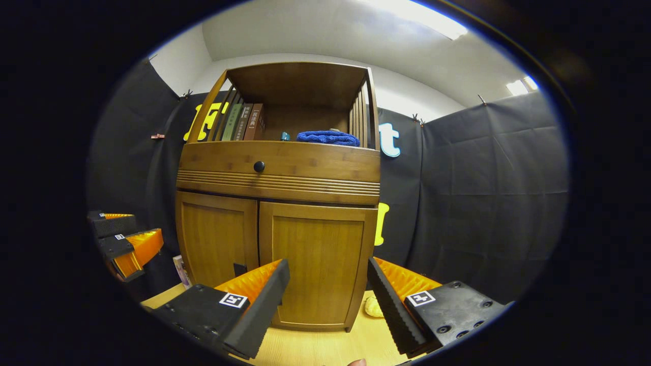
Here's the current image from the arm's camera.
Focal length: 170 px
1. What's the distance from my viewpoint to pixel (465, 212)?
[A] 38.5 centimeters
[B] 66.1 centimeters
B
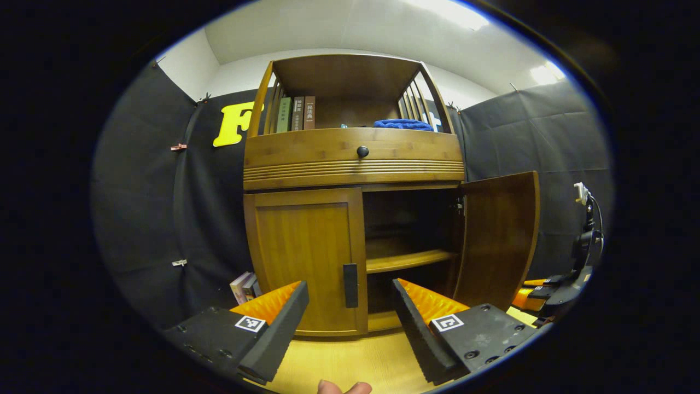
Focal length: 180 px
2. What's the distance from my viewpoint to pixel (347, 327)?
[A] 39.5 centimeters
[B] 21.7 centimeters
[C] 11.9 centimeters
A
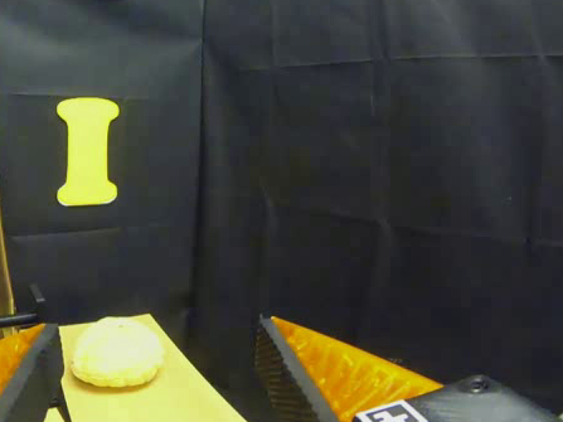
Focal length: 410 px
3. What's the distance from my viewpoint to pixel (63, 54)?
[A] 143.2 centimeters
[B] 46.8 centimeters
[C] 26.7 centimeters
[D] 81.8 centimeters
D
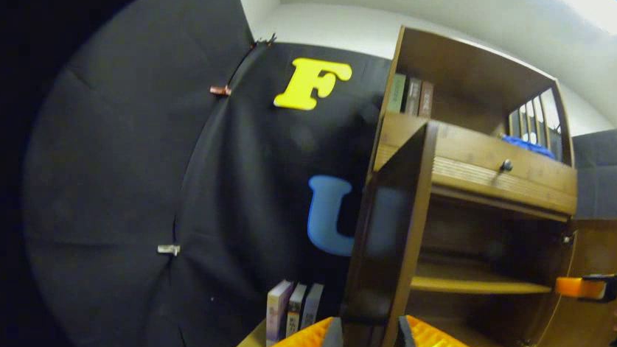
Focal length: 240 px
4. What's the distance from my viewpoint to pixel (459, 255)?
[A] 116.4 centimeters
[B] 21.9 centimeters
[C] 38.2 centimeters
[D] 66.7 centimeters
D
